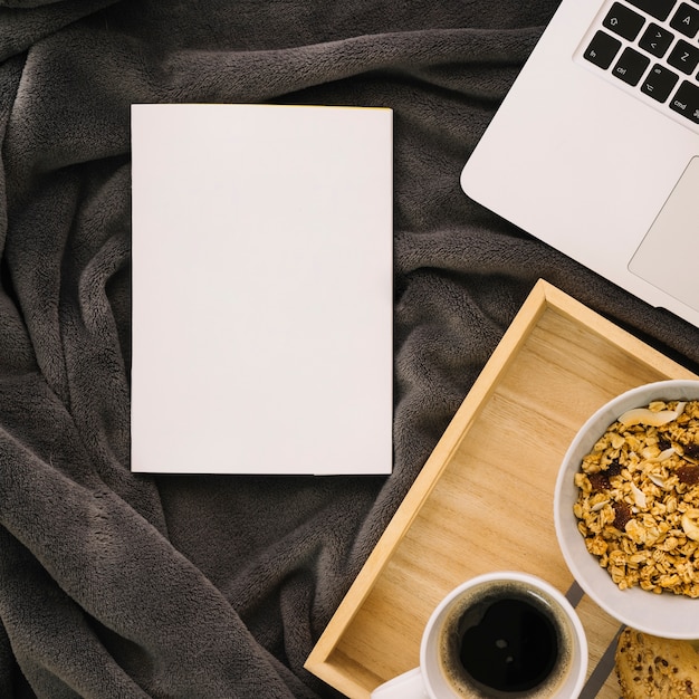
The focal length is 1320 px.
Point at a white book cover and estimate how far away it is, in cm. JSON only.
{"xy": [262, 288], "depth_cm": 77.7}
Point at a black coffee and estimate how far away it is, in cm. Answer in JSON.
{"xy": [506, 644], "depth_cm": 70.7}
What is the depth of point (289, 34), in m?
0.81
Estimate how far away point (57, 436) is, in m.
0.78
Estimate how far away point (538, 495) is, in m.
0.76
